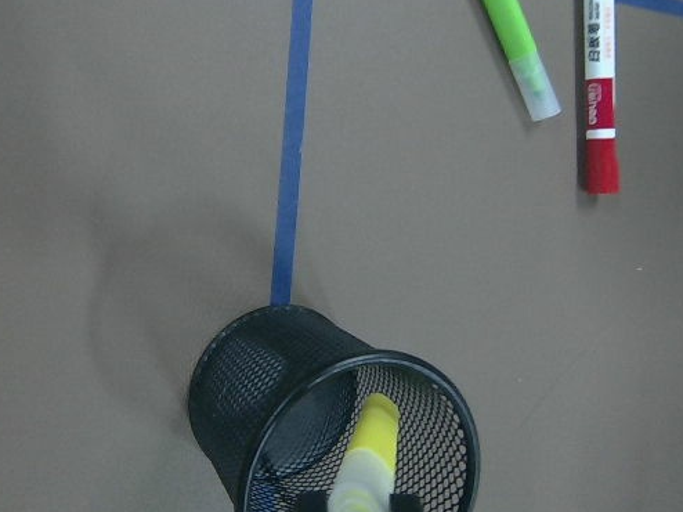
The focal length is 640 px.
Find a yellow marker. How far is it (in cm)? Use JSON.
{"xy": [365, 475], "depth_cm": 15.8}
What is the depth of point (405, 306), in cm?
32.6
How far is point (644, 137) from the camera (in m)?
0.38
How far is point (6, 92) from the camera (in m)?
0.26
